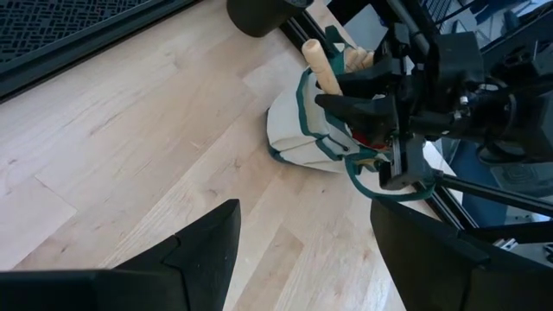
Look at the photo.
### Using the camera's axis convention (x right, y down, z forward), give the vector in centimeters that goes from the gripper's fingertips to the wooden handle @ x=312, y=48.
[1.8, -11.1, 12.4]

